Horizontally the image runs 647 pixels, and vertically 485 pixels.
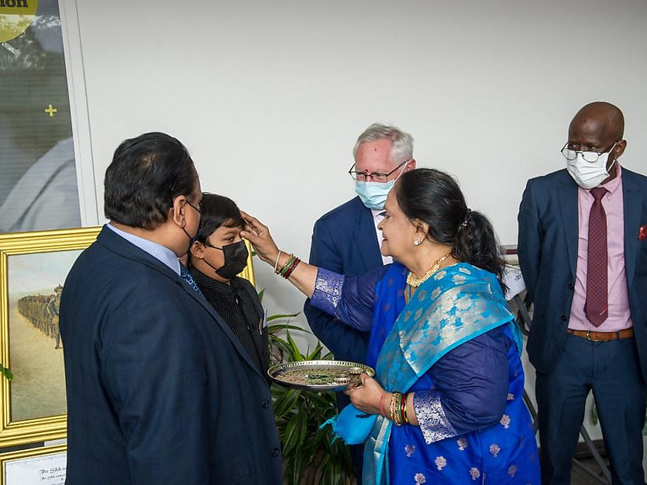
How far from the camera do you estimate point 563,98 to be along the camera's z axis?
150 inches

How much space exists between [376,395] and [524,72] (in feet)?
8.09

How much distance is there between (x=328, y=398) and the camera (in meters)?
3.13

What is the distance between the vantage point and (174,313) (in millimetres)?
1328

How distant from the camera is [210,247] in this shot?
6.71 feet

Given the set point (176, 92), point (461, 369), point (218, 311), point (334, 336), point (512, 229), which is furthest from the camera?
point (512, 229)

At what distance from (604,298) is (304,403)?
4.40ft

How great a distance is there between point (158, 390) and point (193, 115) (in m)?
2.15

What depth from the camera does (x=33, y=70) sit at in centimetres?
306

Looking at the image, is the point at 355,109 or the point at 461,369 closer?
the point at 461,369

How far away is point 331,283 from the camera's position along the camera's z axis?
7.61 ft

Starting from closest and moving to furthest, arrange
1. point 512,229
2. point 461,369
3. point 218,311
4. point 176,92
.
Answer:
point 461,369, point 218,311, point 176,92, point 512,229

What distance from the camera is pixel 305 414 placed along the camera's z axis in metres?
3.01

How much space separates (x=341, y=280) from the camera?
91.7 inches

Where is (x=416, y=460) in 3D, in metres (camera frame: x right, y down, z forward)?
(0.25, 0.59, 1.89)

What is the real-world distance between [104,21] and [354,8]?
1186mm

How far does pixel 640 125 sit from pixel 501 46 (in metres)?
0.97

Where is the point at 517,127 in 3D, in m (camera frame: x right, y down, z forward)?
(1.05, -0.62, 3.75)

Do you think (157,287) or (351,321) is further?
(351,321)

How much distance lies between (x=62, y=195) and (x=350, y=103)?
143 centimetres

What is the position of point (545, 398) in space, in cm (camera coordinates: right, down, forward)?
(93, 65, 290)

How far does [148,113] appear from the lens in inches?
125

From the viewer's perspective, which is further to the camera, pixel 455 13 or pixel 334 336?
pixel 455 13
